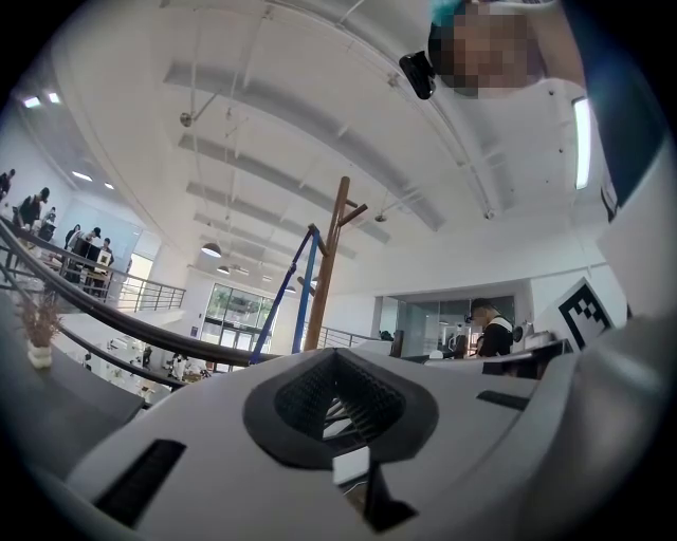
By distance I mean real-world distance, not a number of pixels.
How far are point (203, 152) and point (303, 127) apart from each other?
216.7 cm

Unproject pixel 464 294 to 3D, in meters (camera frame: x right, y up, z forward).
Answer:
(3.406, -0.634, 3.513)

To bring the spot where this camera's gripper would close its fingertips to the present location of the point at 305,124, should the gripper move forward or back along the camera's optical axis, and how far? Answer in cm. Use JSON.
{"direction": "forward", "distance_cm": 170.6}

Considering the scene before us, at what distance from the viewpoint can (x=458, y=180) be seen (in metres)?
2.114

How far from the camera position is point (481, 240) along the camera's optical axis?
2.516 m

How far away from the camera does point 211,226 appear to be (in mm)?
4150

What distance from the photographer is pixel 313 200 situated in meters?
3.429

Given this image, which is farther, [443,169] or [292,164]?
[292,164]

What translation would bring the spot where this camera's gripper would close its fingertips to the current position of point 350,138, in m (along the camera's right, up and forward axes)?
(0.228, 2.072, 1.932)

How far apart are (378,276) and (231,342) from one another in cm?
633.1

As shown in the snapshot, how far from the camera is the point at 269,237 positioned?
5.019 metres

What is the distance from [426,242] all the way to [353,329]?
10.799 feet

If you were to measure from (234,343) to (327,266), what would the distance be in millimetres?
7418

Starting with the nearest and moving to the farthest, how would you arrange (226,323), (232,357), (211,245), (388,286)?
(232,357)
(211,245)
(388,286)
(226,323)

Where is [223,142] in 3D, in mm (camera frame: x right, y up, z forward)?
(-2085, 2407, 2143)

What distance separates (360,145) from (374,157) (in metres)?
0.325

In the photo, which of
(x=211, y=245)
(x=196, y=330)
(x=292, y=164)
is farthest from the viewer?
(x=196, y=330)

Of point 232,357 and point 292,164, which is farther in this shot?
point 292,164

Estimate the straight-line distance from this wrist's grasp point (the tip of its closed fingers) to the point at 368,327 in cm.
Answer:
473.0

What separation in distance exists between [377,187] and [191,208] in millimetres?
4967

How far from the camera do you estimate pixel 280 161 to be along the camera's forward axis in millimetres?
2650

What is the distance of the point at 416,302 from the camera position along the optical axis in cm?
501.0

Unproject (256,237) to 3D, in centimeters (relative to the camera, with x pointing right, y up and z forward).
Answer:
(-264.4, 111.4, 500.9)

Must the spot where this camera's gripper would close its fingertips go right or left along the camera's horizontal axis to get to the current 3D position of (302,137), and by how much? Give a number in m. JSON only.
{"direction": "left", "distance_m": 0.506}

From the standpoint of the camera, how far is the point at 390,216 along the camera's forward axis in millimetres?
3493

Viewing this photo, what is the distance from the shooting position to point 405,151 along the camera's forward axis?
2017 mm
